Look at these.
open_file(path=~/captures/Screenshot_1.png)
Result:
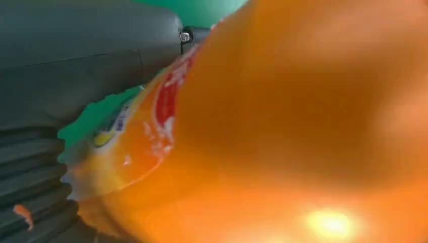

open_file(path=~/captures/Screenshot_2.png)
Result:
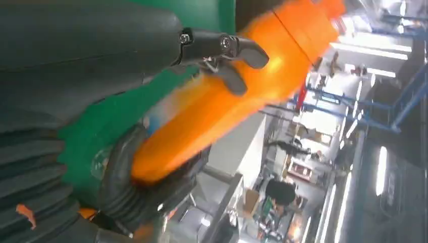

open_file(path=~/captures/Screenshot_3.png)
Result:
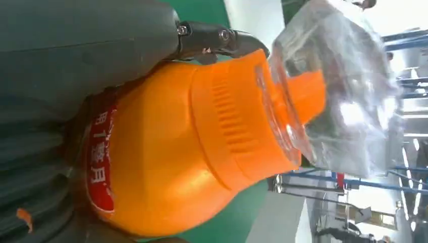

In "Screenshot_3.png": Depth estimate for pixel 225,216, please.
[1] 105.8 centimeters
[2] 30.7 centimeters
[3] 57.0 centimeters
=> 3
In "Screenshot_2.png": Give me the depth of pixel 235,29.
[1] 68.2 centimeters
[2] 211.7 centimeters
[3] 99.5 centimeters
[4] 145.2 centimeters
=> 1
